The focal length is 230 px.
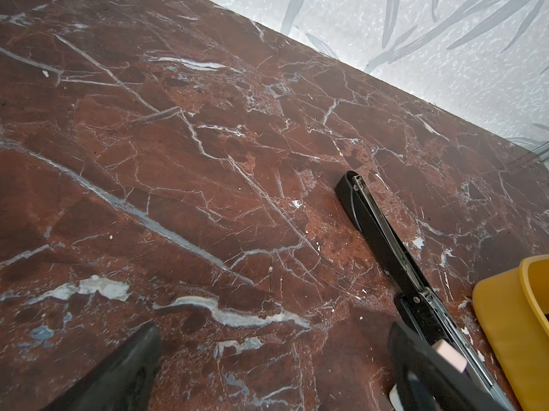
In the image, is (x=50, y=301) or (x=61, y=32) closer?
(x=50, y=301)

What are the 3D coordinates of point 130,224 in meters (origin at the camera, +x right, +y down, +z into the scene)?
(-0.118, 0.015, 0.189)

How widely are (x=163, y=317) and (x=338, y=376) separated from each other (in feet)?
0.48

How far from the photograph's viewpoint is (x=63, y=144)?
20.0 cm

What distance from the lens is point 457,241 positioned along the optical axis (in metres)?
0.33

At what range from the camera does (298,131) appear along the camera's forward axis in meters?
0.32

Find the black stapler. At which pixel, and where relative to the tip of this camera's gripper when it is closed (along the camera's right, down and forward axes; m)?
[383,241], offset (0.119, -0.014, 0.155)

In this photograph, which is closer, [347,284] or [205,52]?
[347,284]

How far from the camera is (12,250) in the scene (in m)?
0.15

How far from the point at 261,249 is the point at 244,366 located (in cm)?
8.8

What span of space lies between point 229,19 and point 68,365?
0.48m

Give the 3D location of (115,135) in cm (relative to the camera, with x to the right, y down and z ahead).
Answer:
(-15.4, -6.4, 22.2)

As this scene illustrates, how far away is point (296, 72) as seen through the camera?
0.40 metres

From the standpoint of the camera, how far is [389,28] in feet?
1.54

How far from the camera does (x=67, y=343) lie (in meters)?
0.14

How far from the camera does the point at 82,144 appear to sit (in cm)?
20.6

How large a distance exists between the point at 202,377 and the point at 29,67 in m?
0.31

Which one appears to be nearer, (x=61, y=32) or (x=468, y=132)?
(x=61, y=32)

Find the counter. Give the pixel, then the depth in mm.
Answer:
(159, 178), 217 mm
